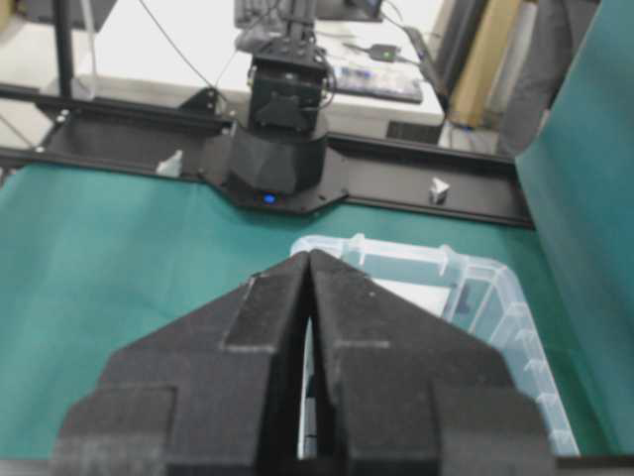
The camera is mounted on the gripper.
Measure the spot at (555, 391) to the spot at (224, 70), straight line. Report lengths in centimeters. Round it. approximately 75 centimeters
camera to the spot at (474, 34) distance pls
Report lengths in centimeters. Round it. approximately 191 centimeters
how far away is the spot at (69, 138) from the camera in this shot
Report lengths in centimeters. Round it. approximately 79 centimeters
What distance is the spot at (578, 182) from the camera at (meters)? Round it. approximately 0.72 meters
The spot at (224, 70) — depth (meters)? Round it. approximately 1.01 meters
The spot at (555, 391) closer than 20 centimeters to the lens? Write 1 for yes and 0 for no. 0
